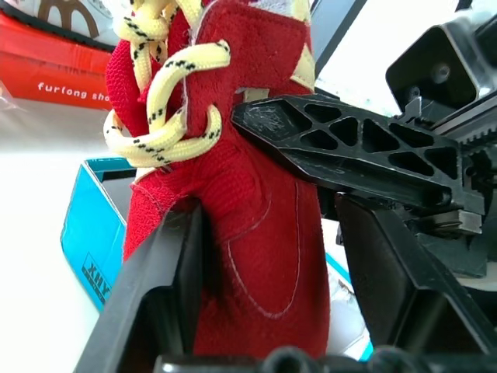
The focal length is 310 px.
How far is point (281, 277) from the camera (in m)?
0.09
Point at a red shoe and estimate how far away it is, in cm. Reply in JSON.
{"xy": [268, 303], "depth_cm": 8.6}
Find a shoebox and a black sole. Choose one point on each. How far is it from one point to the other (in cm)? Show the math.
Shoebox: at (47, 67), depth ≈ 28.4 cm
Black sole: at (35, 22), depth ≈ 27.1 cm
Gap across the image ≈ 3.5 cm
Depth gap = 28.4 - 27.1 = 1.3 cm
Distance = sqrt(gap across the image^2 + depth gap^2) = sqrt(3.5^2 + 1.3^2) = 3.7 cm
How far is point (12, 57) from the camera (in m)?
0.26
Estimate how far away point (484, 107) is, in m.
0.10
